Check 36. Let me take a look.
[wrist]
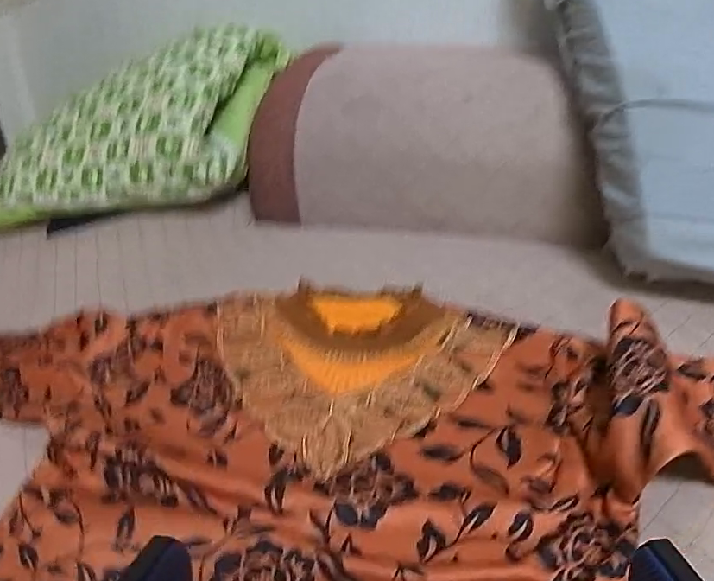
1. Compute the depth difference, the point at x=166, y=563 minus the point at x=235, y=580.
Approx. -0.177 m.
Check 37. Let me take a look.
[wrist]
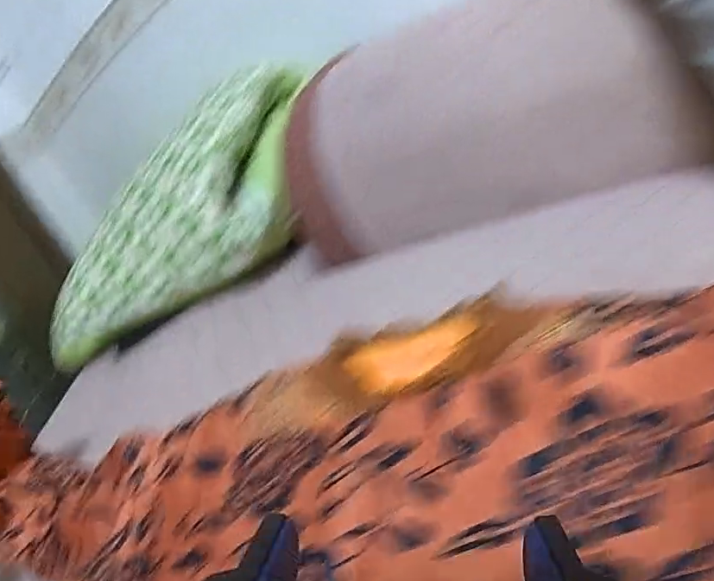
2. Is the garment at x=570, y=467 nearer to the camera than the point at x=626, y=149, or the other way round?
The garment at x=570, y=467.
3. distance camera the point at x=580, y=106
Approx. 0.389 m.
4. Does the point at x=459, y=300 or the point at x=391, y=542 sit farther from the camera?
The point at x=459, y=300.
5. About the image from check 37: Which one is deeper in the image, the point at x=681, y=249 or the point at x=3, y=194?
The point at x=3, y=194.
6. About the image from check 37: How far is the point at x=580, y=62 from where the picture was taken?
Approx. 0.379 m.
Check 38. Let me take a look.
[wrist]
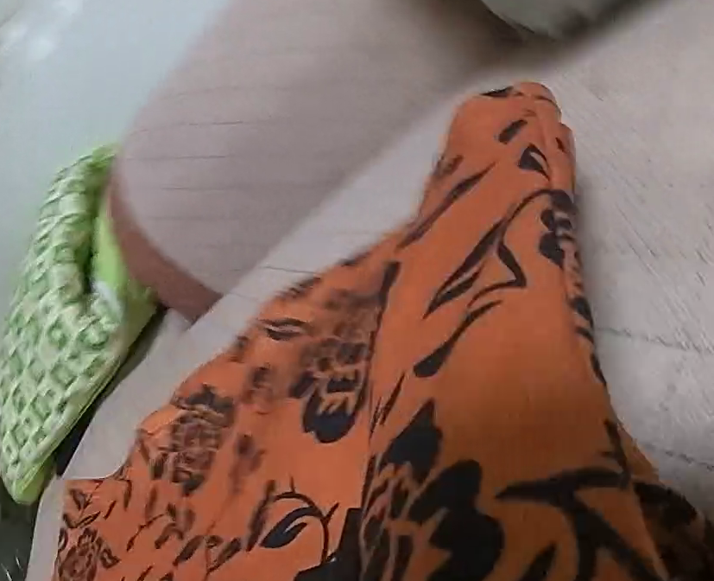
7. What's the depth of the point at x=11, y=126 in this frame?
Approx. 0.721 m.
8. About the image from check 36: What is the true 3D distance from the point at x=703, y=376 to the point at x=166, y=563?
Approx. 0.446 m.
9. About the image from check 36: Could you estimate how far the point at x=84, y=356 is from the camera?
Approx. 0.500 m.
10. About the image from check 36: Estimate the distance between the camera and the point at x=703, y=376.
Approx. 0.384 m.
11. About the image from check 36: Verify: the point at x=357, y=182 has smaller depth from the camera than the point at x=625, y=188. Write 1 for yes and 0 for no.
0
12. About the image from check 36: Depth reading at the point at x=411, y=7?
Approx. 0.801 m.
